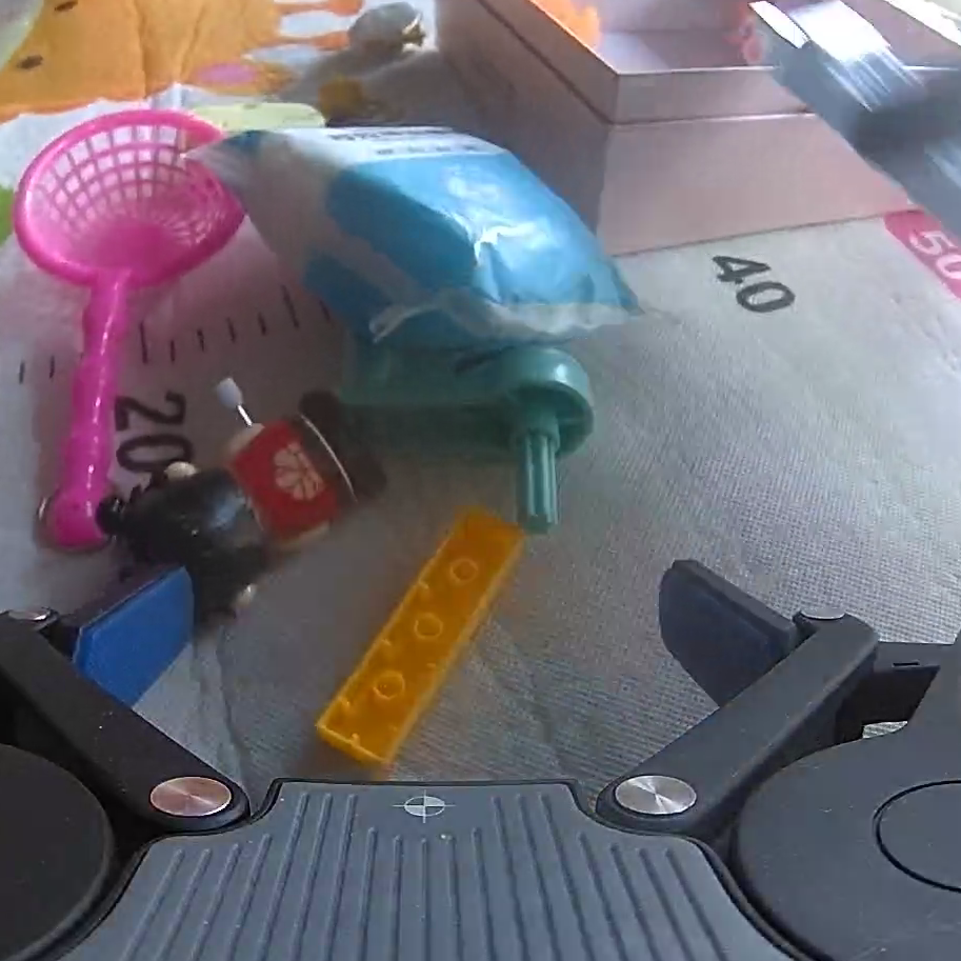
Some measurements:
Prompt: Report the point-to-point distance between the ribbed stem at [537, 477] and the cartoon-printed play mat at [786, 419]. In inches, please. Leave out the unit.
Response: 3.5

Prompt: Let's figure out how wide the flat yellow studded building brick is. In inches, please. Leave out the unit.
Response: 0.7

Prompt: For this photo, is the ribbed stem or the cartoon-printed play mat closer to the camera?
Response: ribbed stem

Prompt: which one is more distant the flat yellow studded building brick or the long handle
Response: long handle

